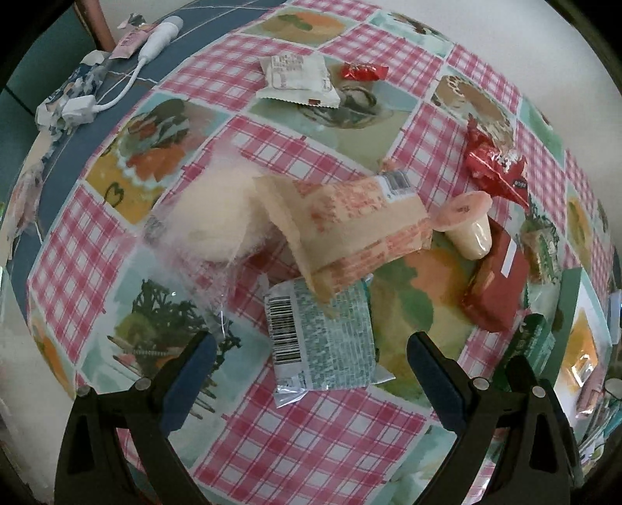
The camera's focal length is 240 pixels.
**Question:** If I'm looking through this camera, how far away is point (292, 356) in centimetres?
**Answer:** 10.9 cm

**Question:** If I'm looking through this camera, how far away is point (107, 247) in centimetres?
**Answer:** 13.6 cm

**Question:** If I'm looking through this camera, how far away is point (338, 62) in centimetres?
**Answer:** 17.5 cm

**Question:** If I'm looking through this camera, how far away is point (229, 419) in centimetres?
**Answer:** 12.4 cm

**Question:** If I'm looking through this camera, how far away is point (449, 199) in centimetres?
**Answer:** 15.8 cm

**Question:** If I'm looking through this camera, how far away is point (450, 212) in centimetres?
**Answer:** 13.8 cm

